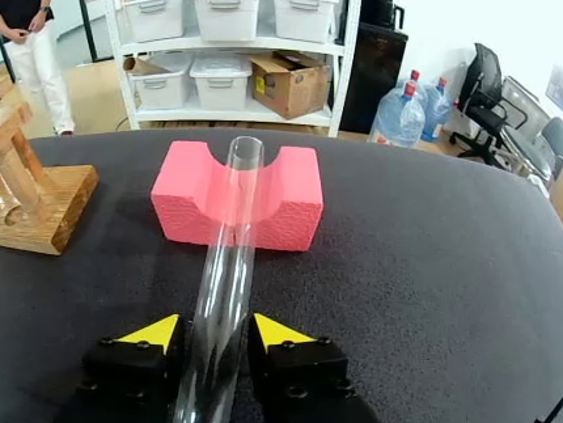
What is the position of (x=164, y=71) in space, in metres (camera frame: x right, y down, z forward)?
(-0.576, -0.745, 1.218)

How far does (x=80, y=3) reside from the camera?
1.81 m

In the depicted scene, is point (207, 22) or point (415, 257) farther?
point (207, 22)

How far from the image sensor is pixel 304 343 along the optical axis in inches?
3.28

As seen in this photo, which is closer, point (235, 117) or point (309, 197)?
point (309, 197)

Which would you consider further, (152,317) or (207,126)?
(207,126)

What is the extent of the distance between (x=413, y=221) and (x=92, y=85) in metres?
2.85

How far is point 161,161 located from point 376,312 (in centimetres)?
17.2

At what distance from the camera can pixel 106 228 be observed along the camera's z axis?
0.14m

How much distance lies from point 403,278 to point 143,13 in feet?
4.49

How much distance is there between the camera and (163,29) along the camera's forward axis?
99.4 centimetres

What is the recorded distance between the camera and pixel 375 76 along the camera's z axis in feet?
4.56

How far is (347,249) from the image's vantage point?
15.6 cm

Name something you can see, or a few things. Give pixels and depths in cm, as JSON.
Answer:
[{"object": "pink foam cradle", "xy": [293, 207], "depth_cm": 12.5}, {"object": "test tube", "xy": [235, 220], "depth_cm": 13.2}]

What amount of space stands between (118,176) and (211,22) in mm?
1090

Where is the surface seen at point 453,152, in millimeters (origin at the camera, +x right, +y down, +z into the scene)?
(1343, -440, 1787)

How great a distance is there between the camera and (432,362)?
0.378 feet

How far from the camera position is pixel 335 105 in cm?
138.4
